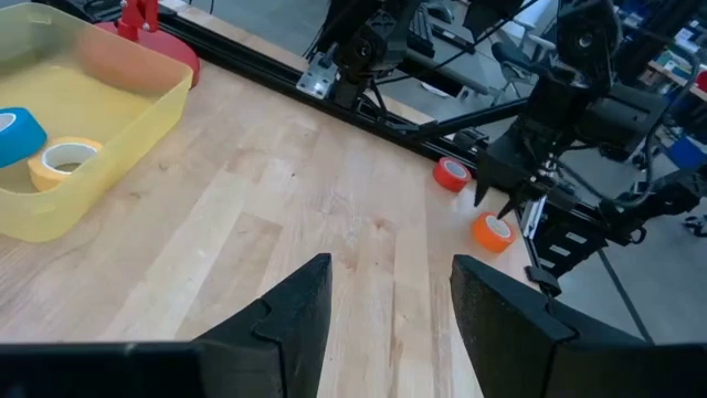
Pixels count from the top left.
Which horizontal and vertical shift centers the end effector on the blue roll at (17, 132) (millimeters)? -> 299 millimetres to the left; 9 millimetres up
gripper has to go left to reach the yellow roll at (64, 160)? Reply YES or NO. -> YES
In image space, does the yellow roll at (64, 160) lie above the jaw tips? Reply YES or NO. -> YES
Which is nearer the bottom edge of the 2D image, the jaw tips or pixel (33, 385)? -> pixel (33, 385)
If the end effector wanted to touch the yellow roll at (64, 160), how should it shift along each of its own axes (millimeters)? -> 288 millimetres to the left; 22 millimetres down; 231 millimetres forward
